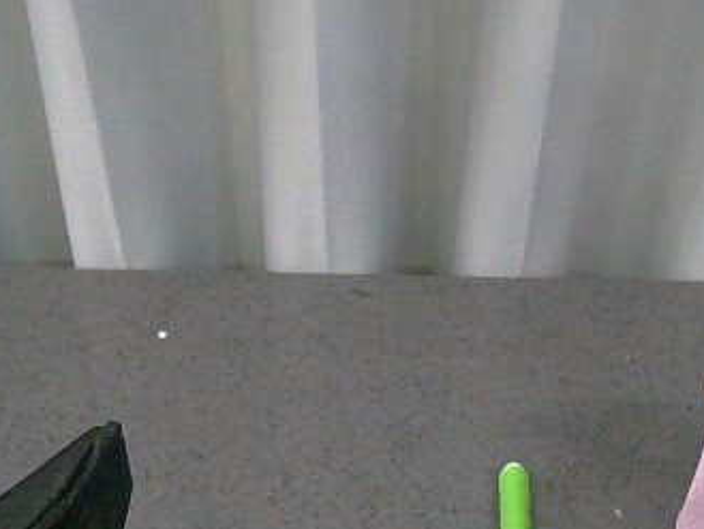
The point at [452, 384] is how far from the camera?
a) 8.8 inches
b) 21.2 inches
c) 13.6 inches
b) 21.2 inches
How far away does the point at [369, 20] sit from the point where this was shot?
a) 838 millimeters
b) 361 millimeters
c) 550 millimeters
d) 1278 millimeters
c) 550 millimeters
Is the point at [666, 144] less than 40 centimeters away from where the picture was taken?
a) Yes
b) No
b) No
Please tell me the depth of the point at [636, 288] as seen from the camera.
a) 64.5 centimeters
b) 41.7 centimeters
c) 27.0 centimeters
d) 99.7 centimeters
a) 64.5 centimeters
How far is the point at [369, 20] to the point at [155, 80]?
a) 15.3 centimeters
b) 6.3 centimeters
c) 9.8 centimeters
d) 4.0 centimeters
a) 15.3 centimeters
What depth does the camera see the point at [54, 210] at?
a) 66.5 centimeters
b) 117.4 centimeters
a) 66.5 centimeters
